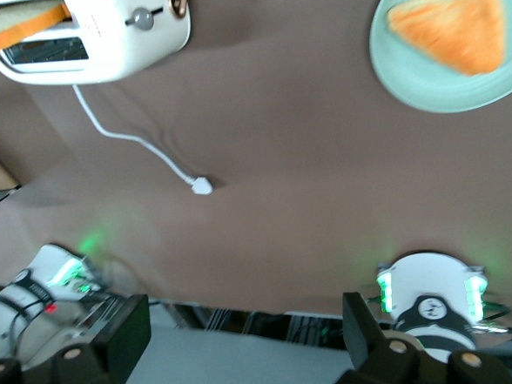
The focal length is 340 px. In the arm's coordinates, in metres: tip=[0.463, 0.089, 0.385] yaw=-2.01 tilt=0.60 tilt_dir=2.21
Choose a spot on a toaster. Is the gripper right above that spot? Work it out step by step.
Toaster: pixel (88, 22)
Spot straight below the gripper: (351, 46)
Gap right in the picture ≈ -0.261 m
Gap up in the picture ≈ 0.055 m
Picture right, in the arm's axes = (cos(yaw), sin(yaw)) = (cos(-2.01), sin(-2.01)) = (-0.425, -0.905)
Picture up, in the arm's axes = (-sin(yaw), cos(yaw)) = (0.905, -0.425)
Move = gap right × picture right + gap up × picture up = -0.261 × (-0.425, -0.905) + 0.055 × (0.905, -0.425) = (0.161, 0.213) m
Goal = tip + move = (0.463, 0.089) + (0.161, 0.213) = (0.624, 0.302) m
Distance to move = √(0.161² + 0.213²) = 0.267 m
Lined up (within 0.02 m)? 0.267 ≥ 0.02, so no
